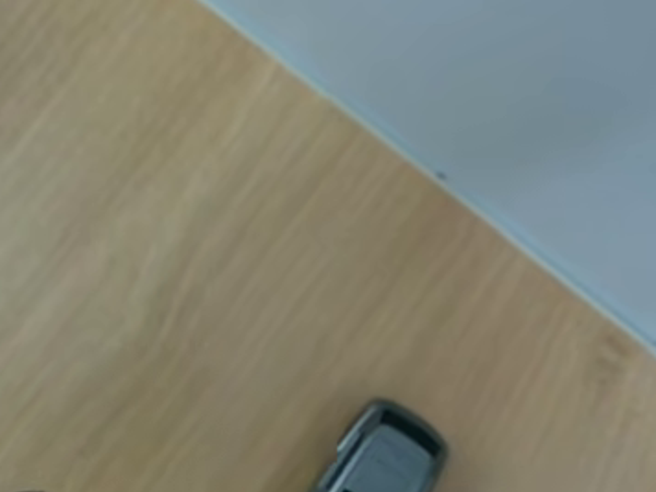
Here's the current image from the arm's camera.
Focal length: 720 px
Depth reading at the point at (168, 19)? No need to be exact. 21 cm, roughly.
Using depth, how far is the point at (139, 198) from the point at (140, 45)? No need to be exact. They're about 4 cm apart.
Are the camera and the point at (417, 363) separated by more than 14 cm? yes
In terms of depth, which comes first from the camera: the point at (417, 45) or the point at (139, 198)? The point at (417, 45) is closer to the camera.
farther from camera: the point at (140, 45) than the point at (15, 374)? yes
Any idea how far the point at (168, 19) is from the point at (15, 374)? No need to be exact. About 11 cm apart.
